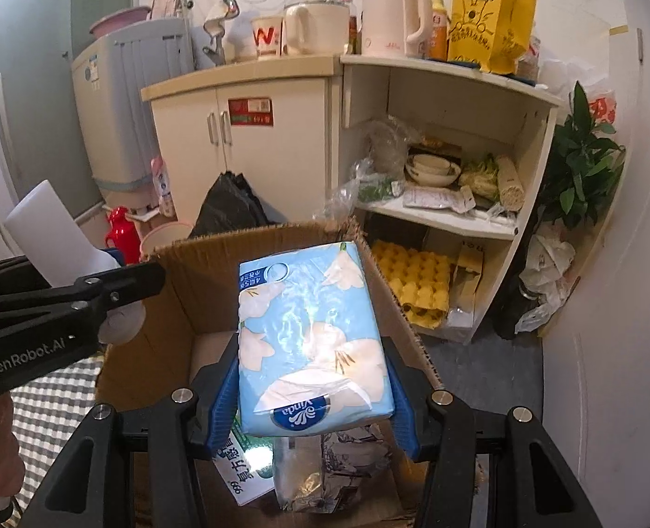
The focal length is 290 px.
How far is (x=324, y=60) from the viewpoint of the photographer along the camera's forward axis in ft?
1.599

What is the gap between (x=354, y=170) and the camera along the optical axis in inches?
27.25

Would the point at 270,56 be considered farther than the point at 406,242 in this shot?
No

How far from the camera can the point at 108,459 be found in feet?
0.143

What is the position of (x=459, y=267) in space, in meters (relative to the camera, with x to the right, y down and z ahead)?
(0.481, 0.012, 0.950)

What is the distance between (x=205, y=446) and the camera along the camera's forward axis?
0.199ft

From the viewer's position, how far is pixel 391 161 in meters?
0.712

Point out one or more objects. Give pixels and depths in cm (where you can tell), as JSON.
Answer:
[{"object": "clear wrapped packet", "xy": [312, 475]}, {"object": "blue flowered tissue pack", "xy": [312, 340], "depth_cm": 9.6}, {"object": "green-and-white medicine carton", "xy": [249, 463], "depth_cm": 17.0}, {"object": "cardboard box", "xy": [215, 289], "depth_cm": 31.7}, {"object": "foam cup", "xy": [48, 237]}]

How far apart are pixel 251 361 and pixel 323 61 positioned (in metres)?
0.603

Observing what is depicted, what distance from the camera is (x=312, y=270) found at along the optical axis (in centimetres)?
11.3

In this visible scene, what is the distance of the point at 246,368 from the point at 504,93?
3.237 ft

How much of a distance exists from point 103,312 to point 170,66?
4.051ft

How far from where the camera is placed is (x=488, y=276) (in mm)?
813

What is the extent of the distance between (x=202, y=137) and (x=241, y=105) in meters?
0.200

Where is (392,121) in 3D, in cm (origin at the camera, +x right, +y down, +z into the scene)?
(17.6, -36.2, 66.0)

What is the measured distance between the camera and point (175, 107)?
733 mm

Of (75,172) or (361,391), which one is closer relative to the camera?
(361,391)
